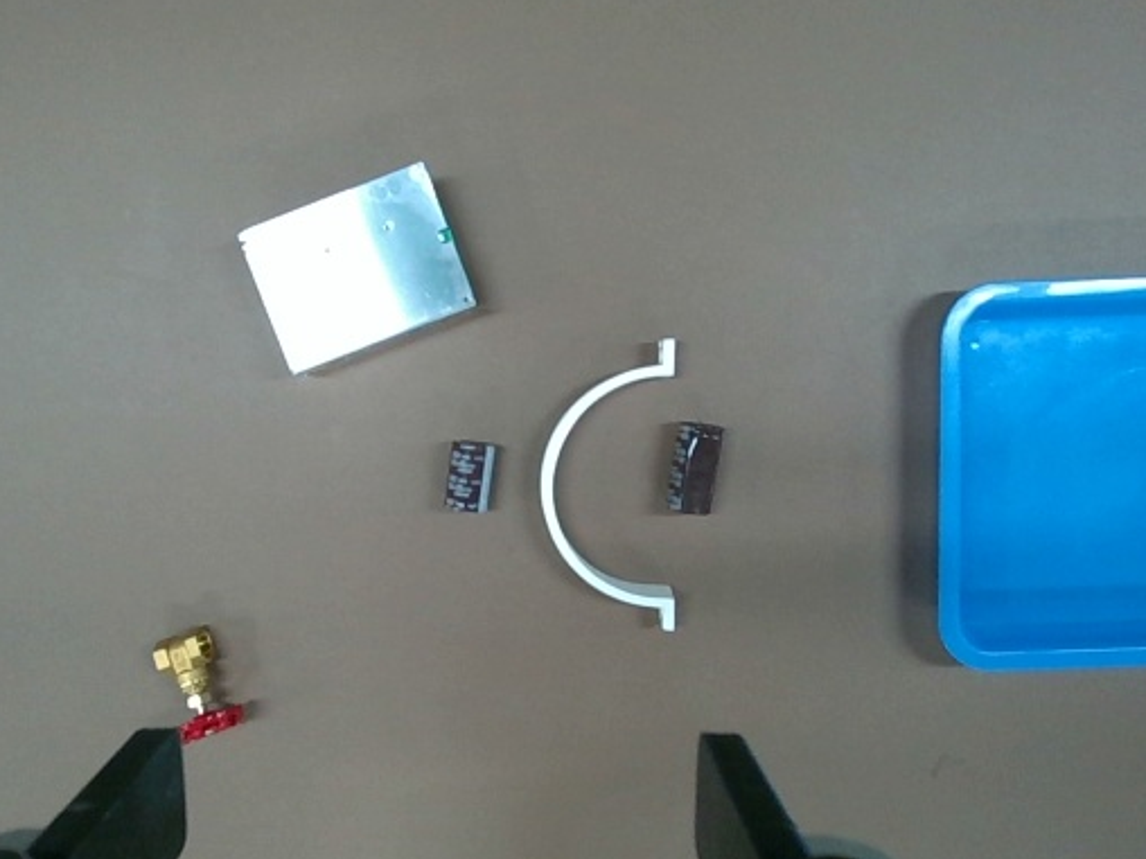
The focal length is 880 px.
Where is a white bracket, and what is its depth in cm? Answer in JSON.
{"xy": [619, 589], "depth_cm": 60.4}
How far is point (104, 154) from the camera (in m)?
0.60
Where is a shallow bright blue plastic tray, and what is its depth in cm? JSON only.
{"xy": [1077, 379], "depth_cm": 60.5}
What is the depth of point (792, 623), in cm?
62.7
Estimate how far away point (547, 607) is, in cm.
62.9
